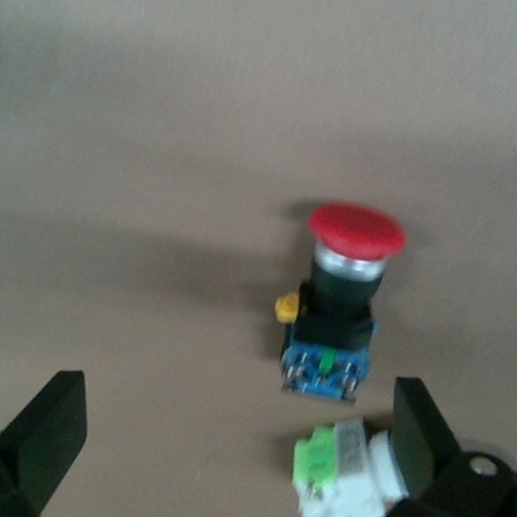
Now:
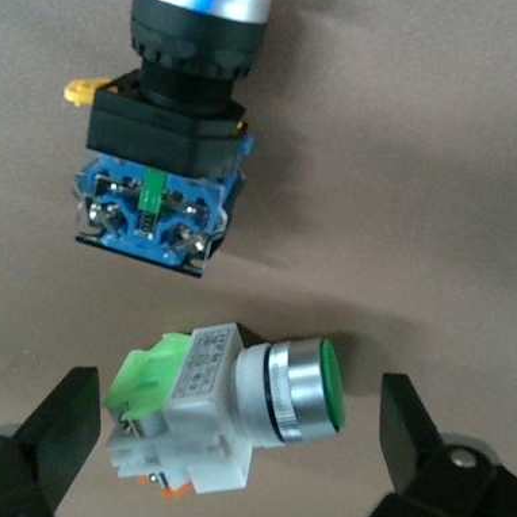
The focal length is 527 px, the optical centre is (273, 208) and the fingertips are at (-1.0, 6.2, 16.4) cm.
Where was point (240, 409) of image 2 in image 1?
[380, 478]
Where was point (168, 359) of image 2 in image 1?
[324, 445]
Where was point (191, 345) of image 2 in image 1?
[337, 435]
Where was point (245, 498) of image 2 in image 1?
out of view
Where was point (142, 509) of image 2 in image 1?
out of view
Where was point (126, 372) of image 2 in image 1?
[299, 457]
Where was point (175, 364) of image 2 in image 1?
[331, 449]
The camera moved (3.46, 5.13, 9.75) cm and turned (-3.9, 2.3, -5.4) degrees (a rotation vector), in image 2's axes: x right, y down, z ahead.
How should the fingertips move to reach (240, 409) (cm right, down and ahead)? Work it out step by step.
In image 1: (380, 478)
Lens distortion: small
With the camera's turn undone = (380, 478) rotated by (3.9, -2.3, 5.4) degrees = (332, 440)
Shift in x = 332 - 240 = 92 px
Pixels from centre = 332 - 273 = 59 px
Depth = (focal length * move right - pixels from centre * move ahead) / shift = (527 * 3.46 - 59 * 9.75) / 92 = (1823.42 - 575.25) / 92 = 1248.17 / 92 = 13.6 cm
Right of the camera = (x - centre x) * depth / focal length = (240 - 273) * 13.6 / 527 = -0.9 cm
Down from the camera = (y - centre y) * depth / focal length = (409 - 208) * 13.6 / 527 = 5.2 cm
Offset = (right, down, depth) - fingertips = (-0.9, 5.2, 13.6) - (-1.0, 6.2, 16.4) = (0.1, -1.0, -2.8) cm
Is that point where the fingertips would close? maybe
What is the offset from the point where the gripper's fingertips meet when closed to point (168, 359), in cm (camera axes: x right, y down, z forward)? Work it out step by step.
In image 1: (324, 445)
Lens distortion: small
With the camera's turn undone = (324, 445) rotated by (3.9, -2.3, 5.4) degrees = (281, 405)
Shift in x = 281 - 168 = 113 px
Pixels from centre = 281 - 273 = 8 px
Depth = (focal length * move right - pixels from centre * move ahead) / shift = (527 * 3.46 - 8 * 9.75) / 113 = (1823.42 - 78) / 113 = 1745.42 / 113 = 15.4 cm
Right of the camera = (x - centre x) * depth / focal length = (168 - 273) * 15.4 / 527 = -3.1 cm
Down from the camera = (y - centre y) * depth / focal length = (359 - 208) * 15.4 / 527 = 4.4 cm
Offset = (right, down, depth) - fingertips = (-3.1, 4.4, 15.4) - (-1.0, 6.2, 16.4) = (-2.1, -1.8, -1.0) cm
Is that point where the fingertips would close? no
